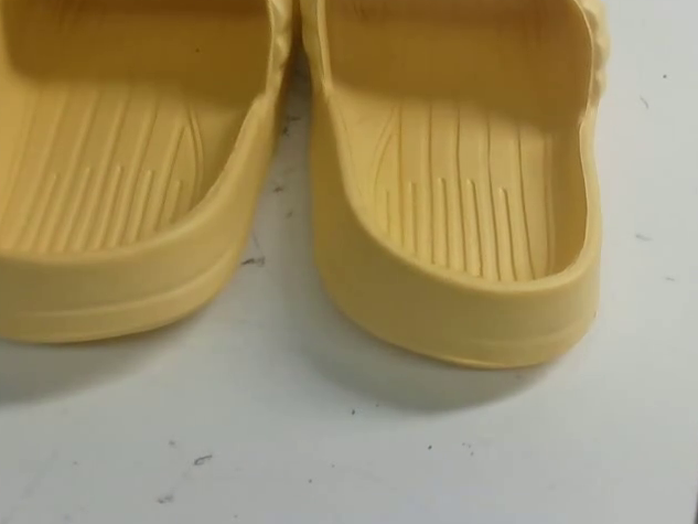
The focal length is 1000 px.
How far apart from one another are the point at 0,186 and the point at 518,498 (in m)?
0.169

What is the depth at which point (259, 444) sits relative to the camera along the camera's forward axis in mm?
260

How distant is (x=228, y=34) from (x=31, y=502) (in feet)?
0.551

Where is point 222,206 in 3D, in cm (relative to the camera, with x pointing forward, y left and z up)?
(27.8, 3.5, 1.5)

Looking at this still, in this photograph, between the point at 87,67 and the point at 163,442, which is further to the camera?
the point at 87,67

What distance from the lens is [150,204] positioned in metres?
0.288

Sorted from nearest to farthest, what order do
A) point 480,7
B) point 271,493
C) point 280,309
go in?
1. point 271,493
2. point 280,309
3. point 480,7

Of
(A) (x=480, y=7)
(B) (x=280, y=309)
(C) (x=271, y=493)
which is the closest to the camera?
(C) (x=271, y=493)

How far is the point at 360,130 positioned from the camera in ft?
1.027

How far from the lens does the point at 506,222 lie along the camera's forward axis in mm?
288

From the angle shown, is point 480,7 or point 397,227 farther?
point 480,7

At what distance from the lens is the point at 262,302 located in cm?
29.4

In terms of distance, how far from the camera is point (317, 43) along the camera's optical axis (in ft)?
1.026

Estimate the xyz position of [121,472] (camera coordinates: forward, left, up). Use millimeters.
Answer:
(252, 57, -53)

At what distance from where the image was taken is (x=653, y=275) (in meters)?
0.306

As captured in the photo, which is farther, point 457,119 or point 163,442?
point 457,119

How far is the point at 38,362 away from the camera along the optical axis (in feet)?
0.904

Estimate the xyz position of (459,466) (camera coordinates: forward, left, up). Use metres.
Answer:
(0.257, -0.028, -0.052)

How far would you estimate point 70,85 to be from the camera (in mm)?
332

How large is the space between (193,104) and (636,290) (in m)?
0.152

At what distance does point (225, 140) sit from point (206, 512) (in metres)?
0.118

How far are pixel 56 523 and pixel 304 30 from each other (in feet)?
0.546
